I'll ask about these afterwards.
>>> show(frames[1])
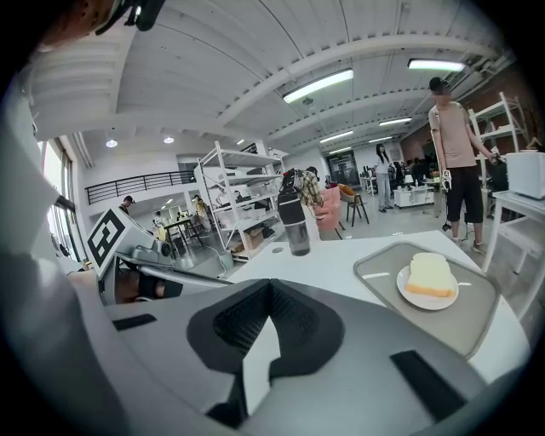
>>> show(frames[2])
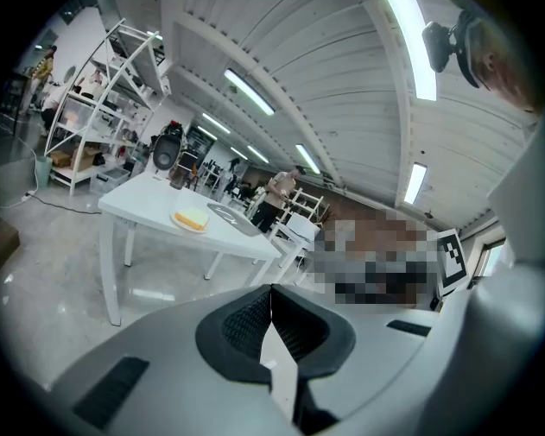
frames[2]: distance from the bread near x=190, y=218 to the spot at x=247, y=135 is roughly 19.2 feet
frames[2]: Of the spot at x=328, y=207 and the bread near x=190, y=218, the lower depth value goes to the bread near x=190, y=218.
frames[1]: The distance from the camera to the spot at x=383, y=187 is 8.4 feet.
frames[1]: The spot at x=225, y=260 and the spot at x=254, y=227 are 2.6 feet apart.
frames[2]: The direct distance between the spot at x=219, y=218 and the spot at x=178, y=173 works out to 1.2 feet.
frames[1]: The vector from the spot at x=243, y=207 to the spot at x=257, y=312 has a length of 6.5 feet.
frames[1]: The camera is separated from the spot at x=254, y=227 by 8.0 feet.
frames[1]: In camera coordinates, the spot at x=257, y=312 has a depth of 0.3 feet.
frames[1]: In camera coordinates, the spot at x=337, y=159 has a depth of 16.0 feet.
